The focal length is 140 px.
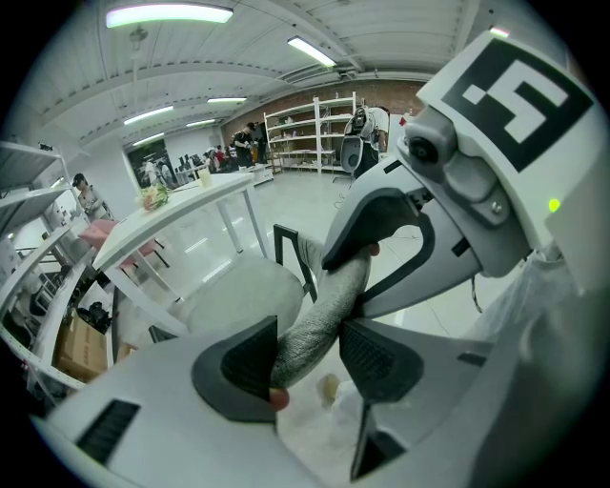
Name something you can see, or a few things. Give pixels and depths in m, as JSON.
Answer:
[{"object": "backrest", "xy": [321, 319], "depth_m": 0.092}]

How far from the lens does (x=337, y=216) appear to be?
5.01 inches

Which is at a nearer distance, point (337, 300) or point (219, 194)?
point (337, 300)

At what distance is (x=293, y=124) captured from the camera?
3.390m

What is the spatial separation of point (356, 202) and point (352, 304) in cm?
8.3

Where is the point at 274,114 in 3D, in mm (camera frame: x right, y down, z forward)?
(-910, -3943, 3458)

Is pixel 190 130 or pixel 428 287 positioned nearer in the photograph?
pixel 428 287

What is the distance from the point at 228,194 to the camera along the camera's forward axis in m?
0.627

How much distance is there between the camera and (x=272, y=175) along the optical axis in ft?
11.342

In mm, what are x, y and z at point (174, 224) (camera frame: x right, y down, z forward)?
(-538, -81, 473)

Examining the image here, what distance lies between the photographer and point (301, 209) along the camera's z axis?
2.065 meters

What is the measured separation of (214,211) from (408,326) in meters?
3.070

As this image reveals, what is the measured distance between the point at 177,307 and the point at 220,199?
1021mm

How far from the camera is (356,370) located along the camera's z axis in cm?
6.6

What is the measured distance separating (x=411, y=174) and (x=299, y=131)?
188.63 inches

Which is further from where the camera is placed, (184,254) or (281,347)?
(184,254)

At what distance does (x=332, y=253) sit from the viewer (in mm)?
124

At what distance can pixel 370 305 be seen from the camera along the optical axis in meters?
0.091
